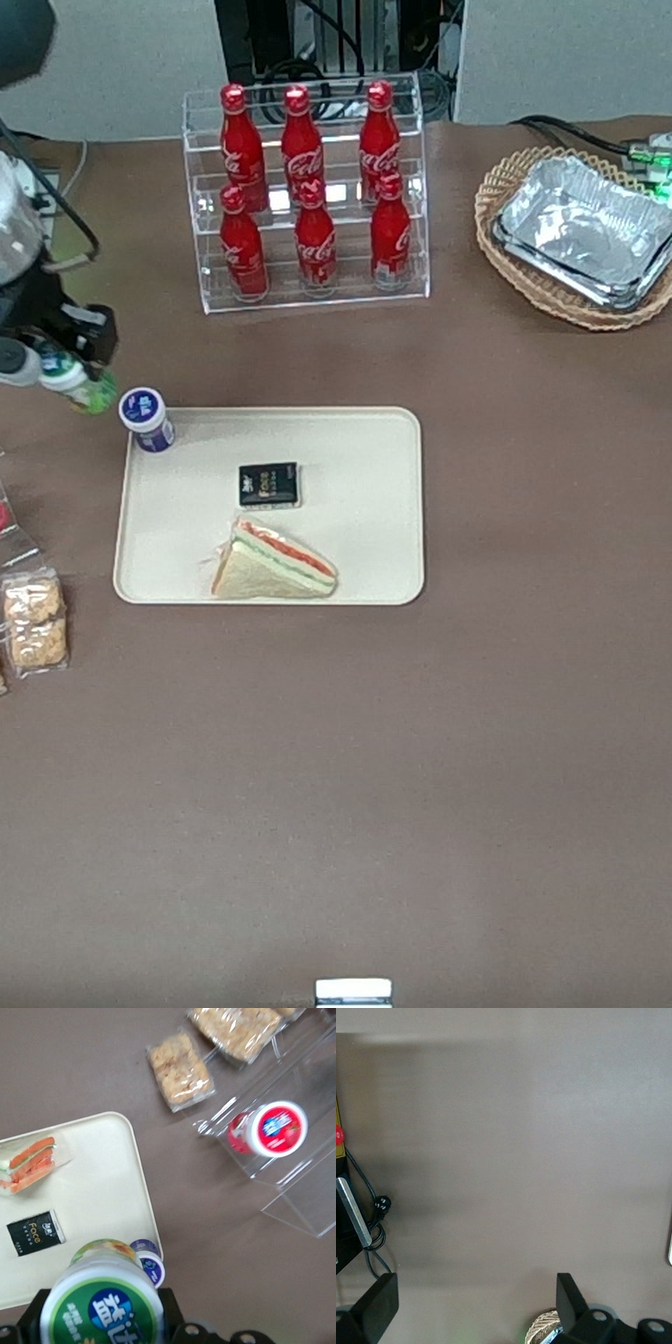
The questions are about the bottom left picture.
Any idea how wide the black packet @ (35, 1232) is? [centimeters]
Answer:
Approximately 7.2 centimeters.
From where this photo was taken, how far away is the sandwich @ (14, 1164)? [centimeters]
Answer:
Close to 38.3 centimeters.
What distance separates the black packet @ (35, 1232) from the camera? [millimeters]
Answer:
About 461 millimeters from the camera.
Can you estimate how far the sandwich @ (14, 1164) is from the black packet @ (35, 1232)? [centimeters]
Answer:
About 12.4 centimeters.
